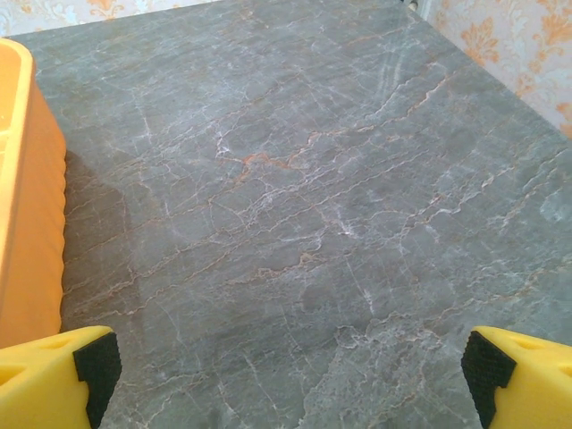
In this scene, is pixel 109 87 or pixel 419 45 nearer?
pixel 109 87

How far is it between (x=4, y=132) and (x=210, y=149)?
145 mm

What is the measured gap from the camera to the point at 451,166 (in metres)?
0.22

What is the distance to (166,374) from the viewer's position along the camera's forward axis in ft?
0.49

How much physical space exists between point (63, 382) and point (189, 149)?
18.5 centimetres

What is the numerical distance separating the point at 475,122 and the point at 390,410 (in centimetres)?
19.8

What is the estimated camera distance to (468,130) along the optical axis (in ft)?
0.78

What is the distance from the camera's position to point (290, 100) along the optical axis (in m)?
0.27

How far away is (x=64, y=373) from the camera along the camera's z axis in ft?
0.24

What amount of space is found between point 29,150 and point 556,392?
0.21m

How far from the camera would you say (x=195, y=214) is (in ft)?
0.67

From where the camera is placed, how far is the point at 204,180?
22.0 centimetres

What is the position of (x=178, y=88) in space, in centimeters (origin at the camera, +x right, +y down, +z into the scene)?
(-9.1, -10.1, 28.3)

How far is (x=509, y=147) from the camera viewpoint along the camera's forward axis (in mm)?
227

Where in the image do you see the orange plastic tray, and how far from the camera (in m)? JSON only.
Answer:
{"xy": [32, 206], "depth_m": 0.154}

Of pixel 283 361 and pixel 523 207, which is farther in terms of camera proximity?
pixel 523 207

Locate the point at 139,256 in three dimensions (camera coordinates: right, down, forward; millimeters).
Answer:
(-81, 24, 188)

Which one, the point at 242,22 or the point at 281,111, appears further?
the point at 242,22
